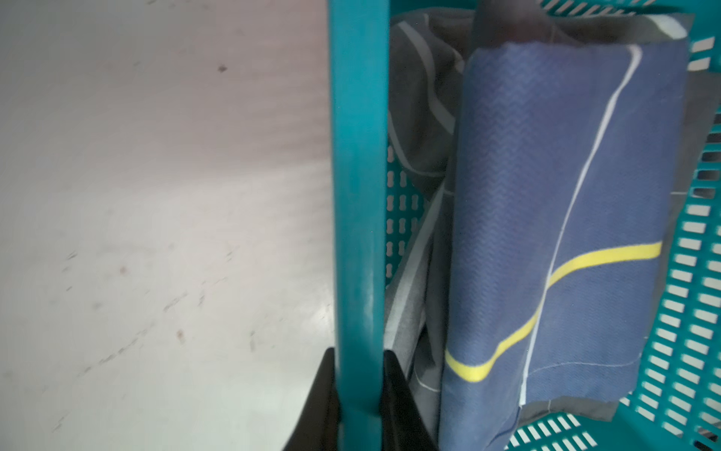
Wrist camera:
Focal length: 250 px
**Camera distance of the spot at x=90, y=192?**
17.5 centimeters

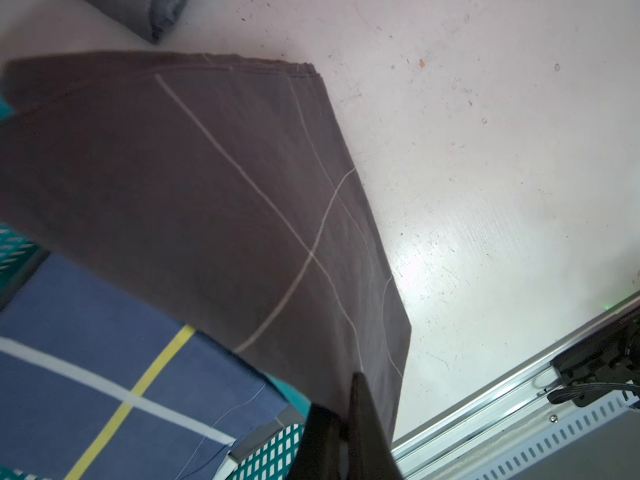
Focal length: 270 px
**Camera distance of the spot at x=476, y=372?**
30.0 centimeters

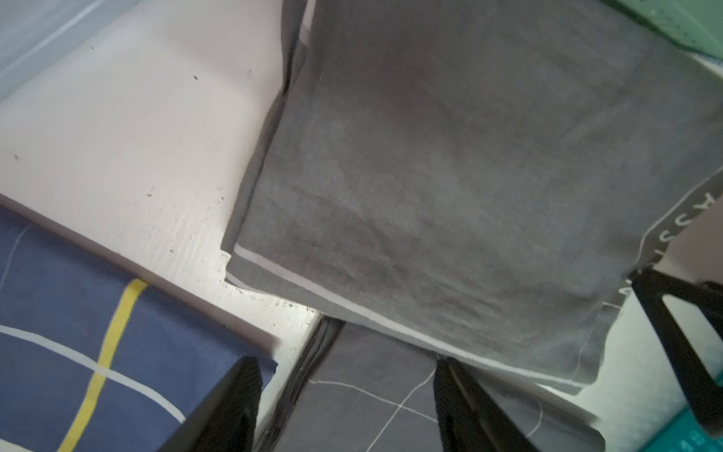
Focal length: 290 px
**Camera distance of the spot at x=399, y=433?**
24.2 centimeters

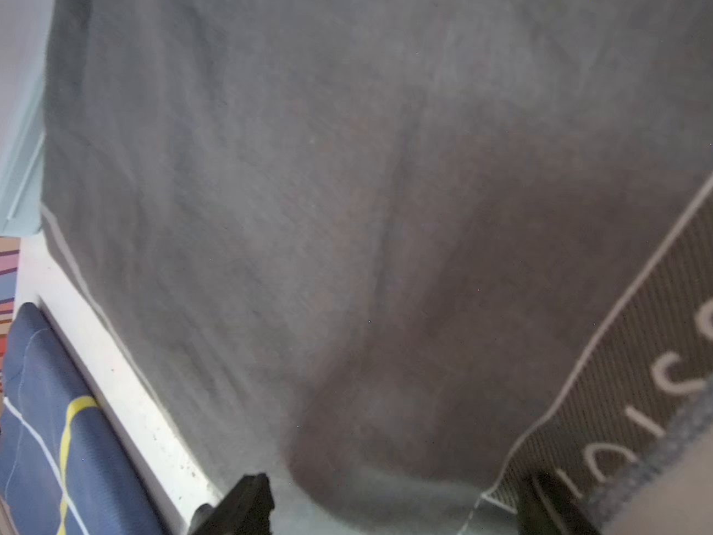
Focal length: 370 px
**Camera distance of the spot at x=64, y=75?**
20.6 centimeters

